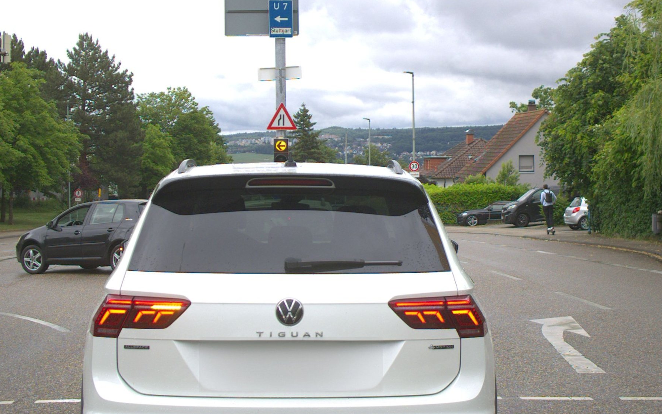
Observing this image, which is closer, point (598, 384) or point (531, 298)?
point (598, 384)

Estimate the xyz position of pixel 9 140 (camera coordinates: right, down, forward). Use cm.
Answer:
(-1794, -369, 7085)

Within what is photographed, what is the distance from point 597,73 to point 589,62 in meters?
1.10

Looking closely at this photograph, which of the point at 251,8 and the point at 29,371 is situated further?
the point at 251,8

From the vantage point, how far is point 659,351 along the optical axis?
1239cm

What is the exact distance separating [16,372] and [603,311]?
27.6 ft

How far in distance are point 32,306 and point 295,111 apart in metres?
17.1

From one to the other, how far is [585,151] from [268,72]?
16.5m

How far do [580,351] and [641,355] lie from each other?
1.89 ft

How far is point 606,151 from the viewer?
1802 inches

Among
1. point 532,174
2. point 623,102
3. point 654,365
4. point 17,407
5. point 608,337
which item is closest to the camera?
point 17,407

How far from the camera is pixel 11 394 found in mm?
9757

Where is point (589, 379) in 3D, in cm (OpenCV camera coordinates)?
(214, 142, 1051)

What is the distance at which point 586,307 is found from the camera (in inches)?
678

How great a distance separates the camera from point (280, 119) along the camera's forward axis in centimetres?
3358

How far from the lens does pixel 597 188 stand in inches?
1843

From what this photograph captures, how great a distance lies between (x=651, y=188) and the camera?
4079 cm

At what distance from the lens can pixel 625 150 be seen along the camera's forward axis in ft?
129

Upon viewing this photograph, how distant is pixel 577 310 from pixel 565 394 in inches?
276

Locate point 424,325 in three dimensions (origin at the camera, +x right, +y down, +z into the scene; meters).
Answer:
(0.36, 0.46, 4.96)

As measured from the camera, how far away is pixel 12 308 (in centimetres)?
1732

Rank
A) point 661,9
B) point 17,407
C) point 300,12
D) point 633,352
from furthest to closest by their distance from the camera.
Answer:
point 661,9 → point 300,12 → point 633,352 → point 17,407

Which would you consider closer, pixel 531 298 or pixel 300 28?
pixel 531 298
